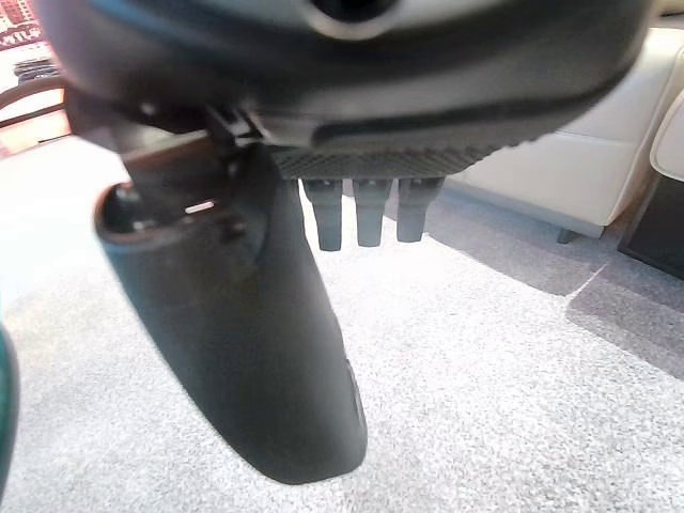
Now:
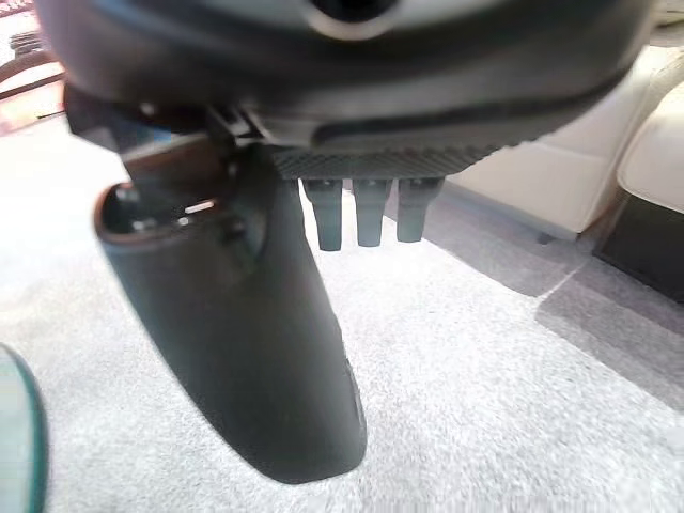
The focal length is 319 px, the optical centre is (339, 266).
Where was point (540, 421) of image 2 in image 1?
[588, 427]
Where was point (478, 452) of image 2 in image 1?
[522, 464]
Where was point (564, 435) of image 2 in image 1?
[618, 441]
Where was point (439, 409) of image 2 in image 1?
[473, 417]
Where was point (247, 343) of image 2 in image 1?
on the gripper
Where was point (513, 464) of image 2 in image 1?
[564, 476]
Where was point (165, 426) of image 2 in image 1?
[159, 443]
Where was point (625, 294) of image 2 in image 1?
[658, 290]
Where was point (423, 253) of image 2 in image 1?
[437, 255]
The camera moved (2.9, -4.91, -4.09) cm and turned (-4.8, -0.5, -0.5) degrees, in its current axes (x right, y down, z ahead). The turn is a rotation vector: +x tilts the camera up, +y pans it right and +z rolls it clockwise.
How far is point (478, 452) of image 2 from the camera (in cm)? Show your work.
In image 1: (522, 464)
Lens distortion: small
Corrected for the turn = (522, 464) rotated by (4.8, 0.5, 0.5) degrees = (516, 431)
Parallax in x = 516 - 478 = 38 px
Pixels from centre = 516 - 339 = 177 px
Depth = (focal length * move right - pixels from centre * move ahead) / parallax = (319 * 2.9 - 177 * (-4.09)) / 38 = (925.1 - (-723.93)) / 38 = 1649.03 / 38 = 43.4 cm
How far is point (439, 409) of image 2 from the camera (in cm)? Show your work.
In image 1: (473, 417)
Lens distortion: small
Corrected for the turn = (473, 417) rotated by (4.8, 0.5, 0.5) degrees = (470, 387)
Parallax in x = 470 - 439 = 31 px
Pixels from centre = 470 - 339 = 131 px
Depth = (focal length * move right - pixels from centre * move ahead) / parallax = (319 * 2.9 - 131 * (-4.09)) / 31 = (925.1 - (-535.79)) / 31 = 1460.89 / 31 = 47.1 cm
